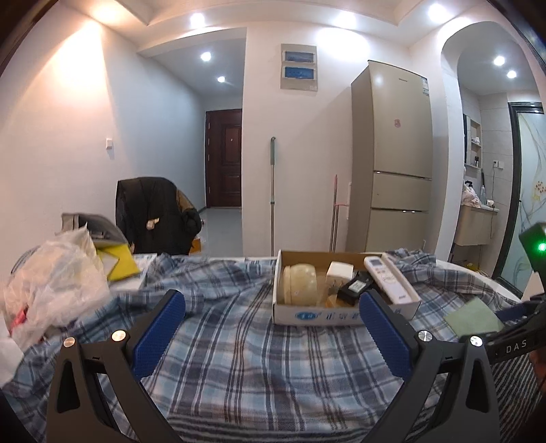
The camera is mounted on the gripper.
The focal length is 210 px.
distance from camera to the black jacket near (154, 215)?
Close to 129.4 cm.
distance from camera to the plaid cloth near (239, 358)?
Close to 22.4 cm.
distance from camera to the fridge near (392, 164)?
Close to 117.6 cm.
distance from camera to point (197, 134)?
Close to 365.0 cm.
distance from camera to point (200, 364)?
Close to 20.6 cm.
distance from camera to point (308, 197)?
Close to 174.3 cm.
